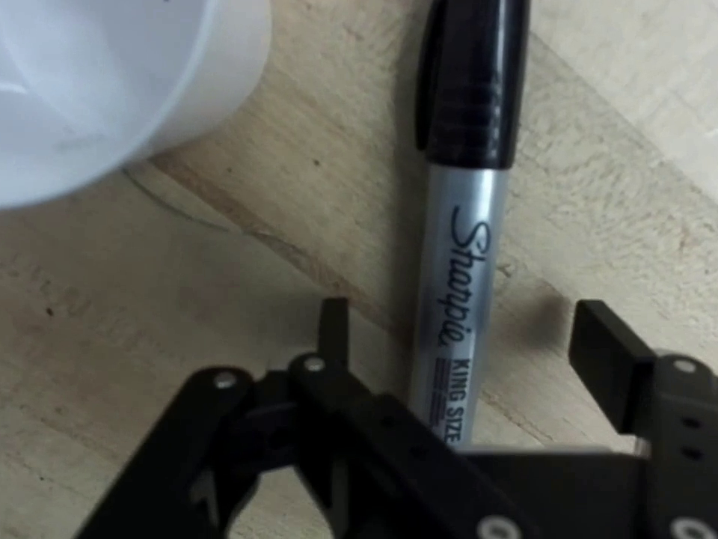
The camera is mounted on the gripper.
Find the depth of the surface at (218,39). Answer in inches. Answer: 3.2 inches
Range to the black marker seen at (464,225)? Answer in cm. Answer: 14.3 centimetres
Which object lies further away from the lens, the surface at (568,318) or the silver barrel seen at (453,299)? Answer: the surface at (568,318)
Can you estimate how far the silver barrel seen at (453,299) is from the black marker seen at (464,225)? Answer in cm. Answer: 2.1 centimetres
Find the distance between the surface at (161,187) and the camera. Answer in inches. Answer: 6.4 inches
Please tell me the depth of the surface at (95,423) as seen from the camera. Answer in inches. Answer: 7.3 inches
